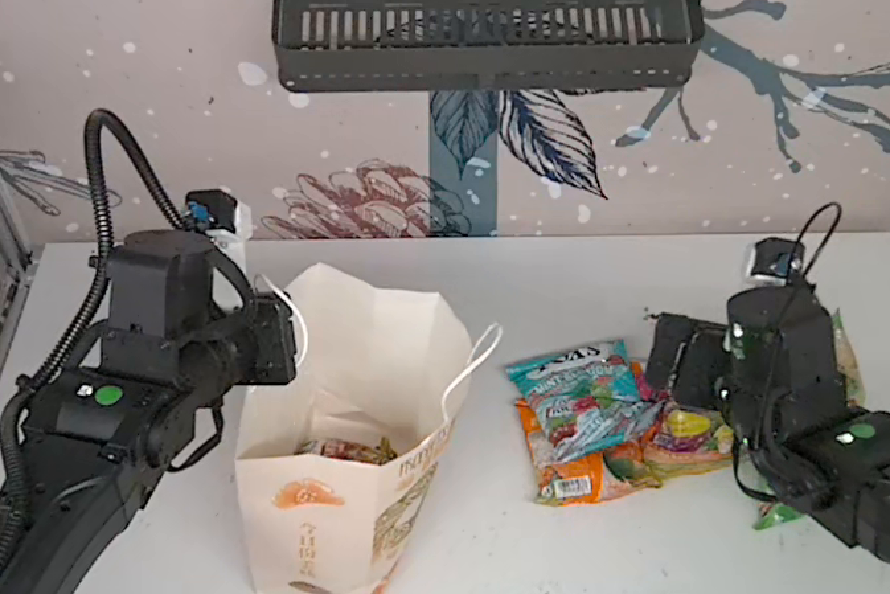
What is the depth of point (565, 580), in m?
0.943
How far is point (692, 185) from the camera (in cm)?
121.3
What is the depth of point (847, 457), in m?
0.604
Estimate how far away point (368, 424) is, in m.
1.033
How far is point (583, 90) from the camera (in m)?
1.112
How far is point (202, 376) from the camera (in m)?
0.645
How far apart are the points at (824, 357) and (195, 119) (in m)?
0.768
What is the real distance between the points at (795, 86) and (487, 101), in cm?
35.4
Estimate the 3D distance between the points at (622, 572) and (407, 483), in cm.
30.5
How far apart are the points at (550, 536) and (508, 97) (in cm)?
50.3
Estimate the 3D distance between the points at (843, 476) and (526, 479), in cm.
44.9
